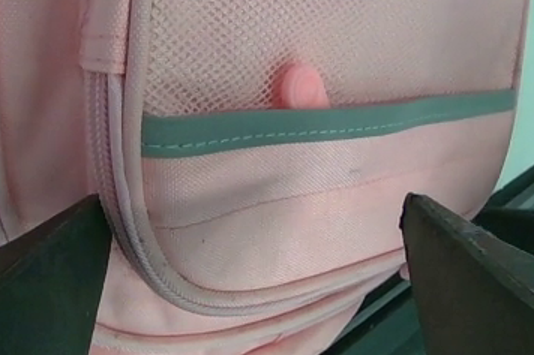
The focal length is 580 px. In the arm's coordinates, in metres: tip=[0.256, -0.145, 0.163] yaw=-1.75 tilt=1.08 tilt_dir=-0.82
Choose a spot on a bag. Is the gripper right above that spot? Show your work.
Bag: pixel (218, 2)
Spot straight below the gripper: (222, 208)
Error right in the picture: about -0.006 m
Error up in the picture: about 0.053 m
Picture right, in the arm's axes = (cos(yaw), sin(yaw)) = (cos(-1.75), sin(-1.75)) = (-0.178, -0.984)
Picture up, in the arm's axes = (-sin(yaw), cos(yaw)) = (0.984, -0.178)
Move = error right * picture right + error up * picture up = -0.006 * (-0.178, -0.984) + 0.053 * (0.984, -0.178) = (0.053, -0.004) m
Goal = tip + move = (0.256, -0.145) + (0.053, -0.004) = (0.309, -0.149) m
Length of the move = sqrt(0.053^2 + (-0.004)^2) = 0.053 m
Lined up (within 0.02 m)? 0.053 >= 0.02, so no
